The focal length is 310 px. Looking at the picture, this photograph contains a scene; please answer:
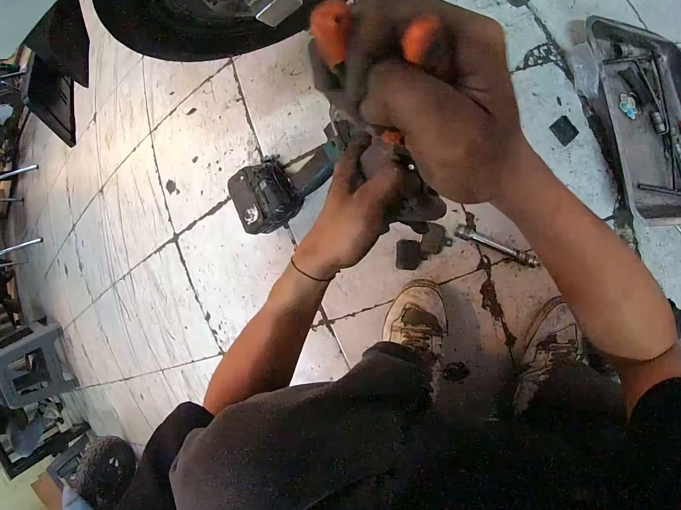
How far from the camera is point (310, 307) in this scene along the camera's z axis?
0.955 feet

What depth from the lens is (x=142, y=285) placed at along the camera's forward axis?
74.2cm

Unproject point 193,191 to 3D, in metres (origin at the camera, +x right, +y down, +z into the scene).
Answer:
(-0.331, -0.141, 0.639)

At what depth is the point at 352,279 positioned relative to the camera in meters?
0.553

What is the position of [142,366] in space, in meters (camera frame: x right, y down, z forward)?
(-0.647, 0.348, 0.814)

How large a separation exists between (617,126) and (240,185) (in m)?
0.636

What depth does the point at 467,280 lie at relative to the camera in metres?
0.495

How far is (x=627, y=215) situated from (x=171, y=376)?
115.3 centimetres

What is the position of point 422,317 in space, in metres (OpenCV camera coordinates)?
(0.126, 0.098, 0.469)

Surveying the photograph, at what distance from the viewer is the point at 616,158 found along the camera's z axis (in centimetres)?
37.3

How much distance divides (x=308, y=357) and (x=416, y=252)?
30.0 centimetres

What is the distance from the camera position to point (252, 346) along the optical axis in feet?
0.940

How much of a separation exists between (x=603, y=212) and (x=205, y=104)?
831 millimetres

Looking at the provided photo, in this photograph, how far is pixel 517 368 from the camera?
0.474 meters

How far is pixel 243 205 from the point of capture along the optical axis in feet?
1.686

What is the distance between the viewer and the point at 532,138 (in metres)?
0.422
